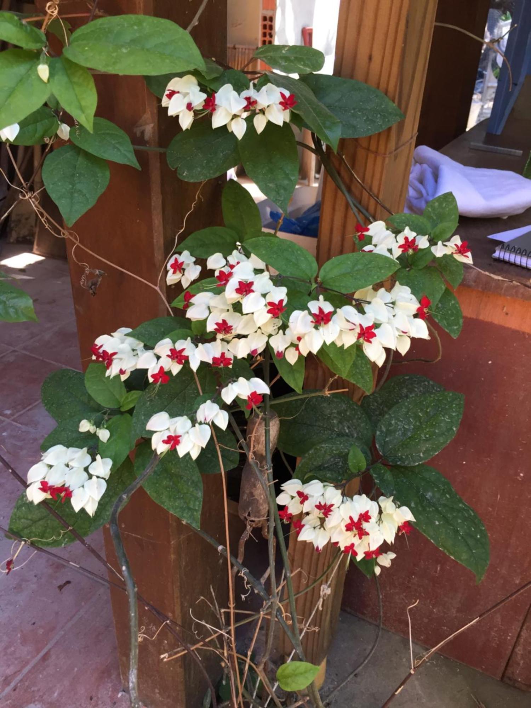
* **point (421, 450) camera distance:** 106 cm
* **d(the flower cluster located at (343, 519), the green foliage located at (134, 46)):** 50 cm
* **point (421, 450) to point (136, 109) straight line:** 48 cm
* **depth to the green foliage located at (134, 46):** 86 cm
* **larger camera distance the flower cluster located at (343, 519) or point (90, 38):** the flower cluster located at (343, 519)
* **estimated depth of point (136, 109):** 102 cm
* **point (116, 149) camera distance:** 96 cm
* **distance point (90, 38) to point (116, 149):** 13 cm
